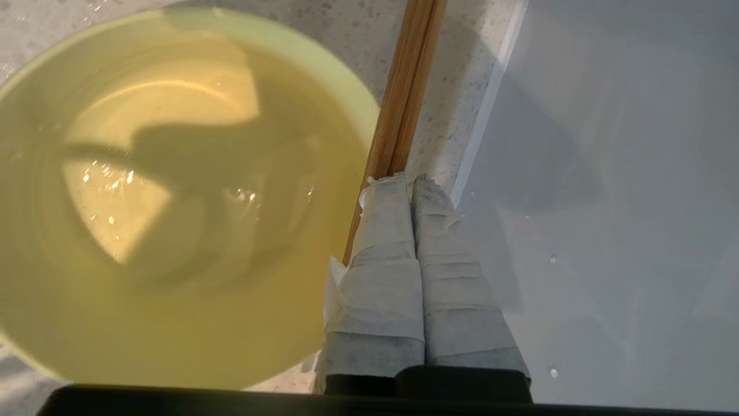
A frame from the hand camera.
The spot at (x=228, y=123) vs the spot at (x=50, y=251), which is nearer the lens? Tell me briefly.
The spot at (x=50, y=251), by the look of it.
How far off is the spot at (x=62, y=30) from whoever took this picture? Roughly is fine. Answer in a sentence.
That's 4in.
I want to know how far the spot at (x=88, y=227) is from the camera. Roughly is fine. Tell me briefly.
About 5in.
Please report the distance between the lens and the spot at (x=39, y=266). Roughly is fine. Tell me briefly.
Depth: 4in.
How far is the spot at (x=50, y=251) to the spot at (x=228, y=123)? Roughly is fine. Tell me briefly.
About 3in.
